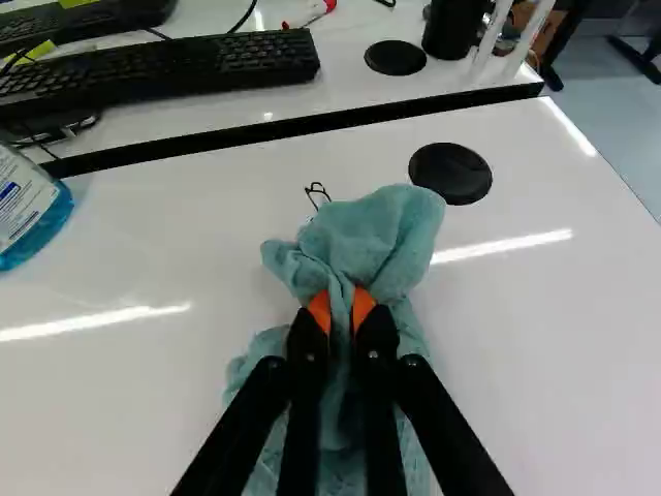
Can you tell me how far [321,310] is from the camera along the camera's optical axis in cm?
12.9

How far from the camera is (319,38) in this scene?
38.4 cm

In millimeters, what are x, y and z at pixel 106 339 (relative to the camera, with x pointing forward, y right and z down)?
(198, -191, 68)

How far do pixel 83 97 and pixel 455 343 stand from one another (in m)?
0.499

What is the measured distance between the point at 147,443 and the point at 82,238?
20.7 cm

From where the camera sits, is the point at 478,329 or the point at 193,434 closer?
the point at 193,434

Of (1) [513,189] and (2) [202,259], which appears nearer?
(2) [202,259]

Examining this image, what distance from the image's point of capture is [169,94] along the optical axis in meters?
0.315

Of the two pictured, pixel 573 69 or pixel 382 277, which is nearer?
pixel 382 277

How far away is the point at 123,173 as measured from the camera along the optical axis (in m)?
0.277

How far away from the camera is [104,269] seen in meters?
0.226

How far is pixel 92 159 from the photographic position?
0.285m

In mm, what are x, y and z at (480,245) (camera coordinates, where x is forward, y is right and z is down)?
(235, 134, -11)

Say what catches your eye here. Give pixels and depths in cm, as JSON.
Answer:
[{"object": "green towel", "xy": [378, 243], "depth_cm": 16.8}]

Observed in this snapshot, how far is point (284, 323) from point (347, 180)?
0.534ft

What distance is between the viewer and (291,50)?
1.056ft

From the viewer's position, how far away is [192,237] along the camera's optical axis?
0.788 feet

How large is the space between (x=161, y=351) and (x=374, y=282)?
6.97 inches
